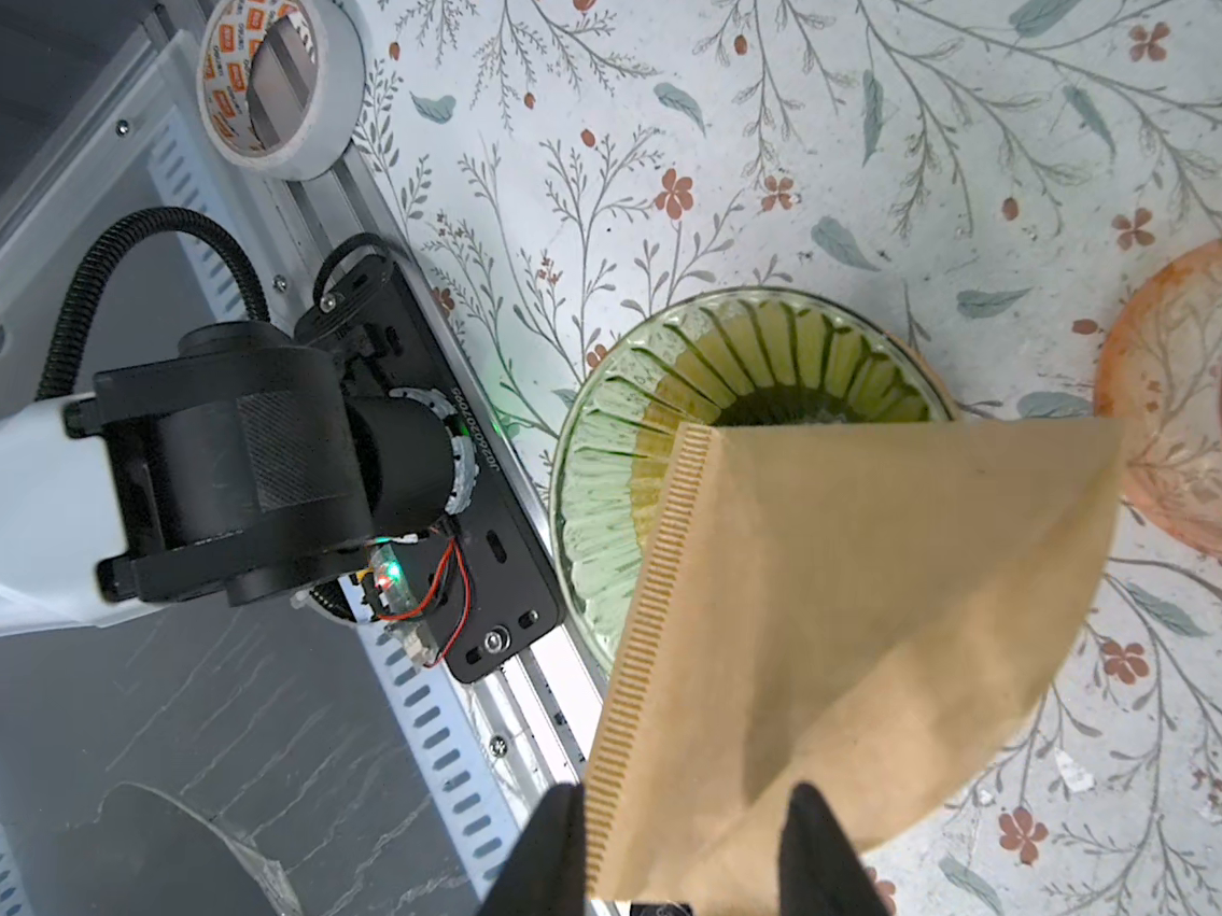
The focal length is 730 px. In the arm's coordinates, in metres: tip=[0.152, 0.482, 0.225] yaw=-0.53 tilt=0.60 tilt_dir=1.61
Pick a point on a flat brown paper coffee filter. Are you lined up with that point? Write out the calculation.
Flat brown paper coffee filter: pixel (850, 585)
Spot straight below the gripper: (752, 711)
Offset right in the image ≈ 0.017 m
Offset up in the image ≈ 0.021 m
Image right, in the arm's axes = (cos(yaw), sin(yaw)) = (cos(-0.53), sin(-0.53)) = (0.863, -0.506)
Image up, in the arm's axes = (-sin(yaw), cos(yaw)) = (0.506, 0.863)
Move = offset right × image right + offset up × image up = 0.017 × (0.863, -0.506) + 0.021 × (0.506, 0.863) = (0.025, 0.010) m
Goal = tip + move = (0.152, 0.482) + (0.025, 0.010) = (0.177, 0.492) m
Distance to move = √(0.025² + 0.010²) = 0.027 m
Lined up (within 0.02 m)? 0.027 ≥ 0.02, so no
